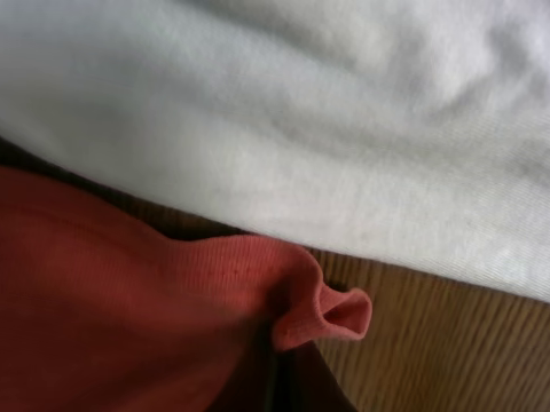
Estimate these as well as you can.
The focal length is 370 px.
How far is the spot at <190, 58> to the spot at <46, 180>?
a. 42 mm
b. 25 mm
a
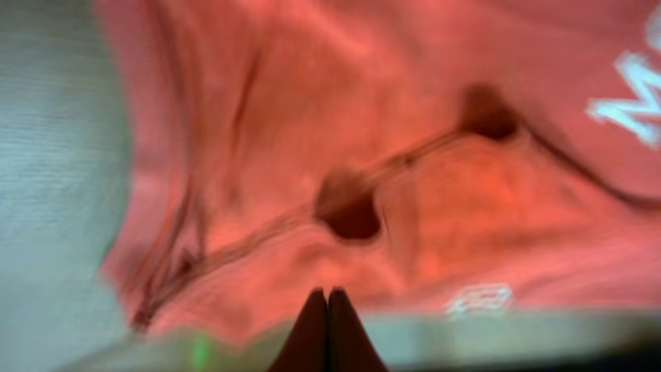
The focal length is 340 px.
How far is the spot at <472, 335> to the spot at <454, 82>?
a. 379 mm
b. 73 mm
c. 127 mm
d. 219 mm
d
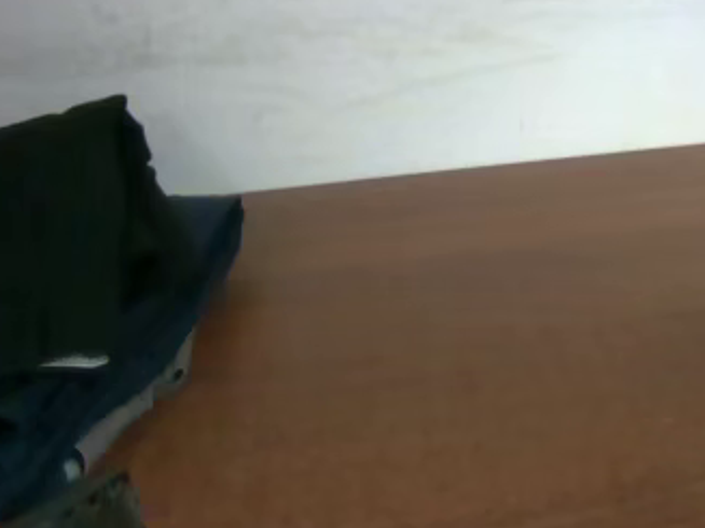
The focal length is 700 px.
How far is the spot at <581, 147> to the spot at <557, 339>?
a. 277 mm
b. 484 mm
a
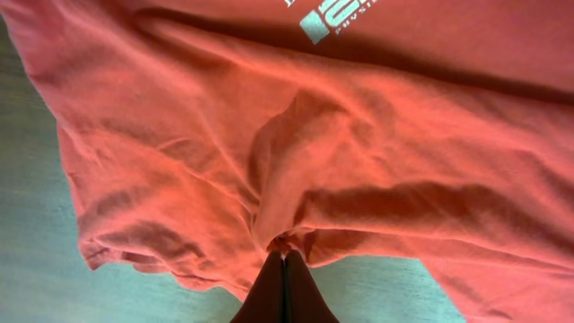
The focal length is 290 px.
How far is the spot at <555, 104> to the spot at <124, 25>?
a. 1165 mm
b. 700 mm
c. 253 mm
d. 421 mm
c
